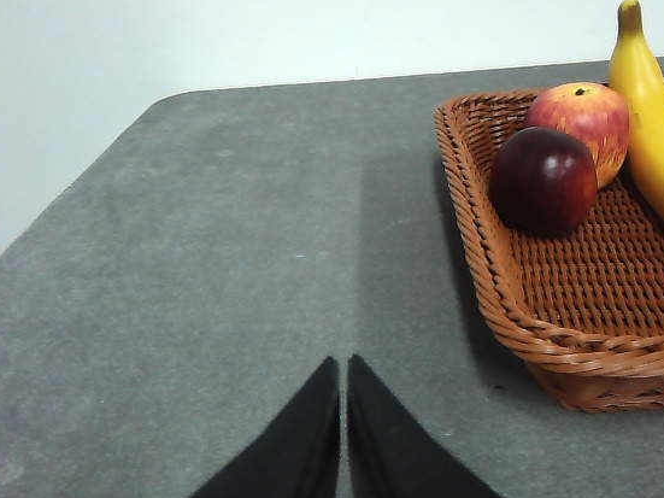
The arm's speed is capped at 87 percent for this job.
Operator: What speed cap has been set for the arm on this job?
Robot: 87 percent
Operator: What distance separates the wicker basket located at <528, 324> from the camera? Give it in cm.
Robot: I'd estimate 21.1cm.
Operator: How far back from the lens is the spot at <528, 98>? Give it in cm.
Robot: About 42.1cm from the camera.
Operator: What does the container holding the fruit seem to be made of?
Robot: Woven brown wicker
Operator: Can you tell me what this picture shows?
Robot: A dark gripper points over a grey surface, with a brown woven basket on the right holding a banana and two round reddish fruits.
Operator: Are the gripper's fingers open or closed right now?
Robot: The gripper looks closed or almost closed, with only a thin gap between its fingertips.
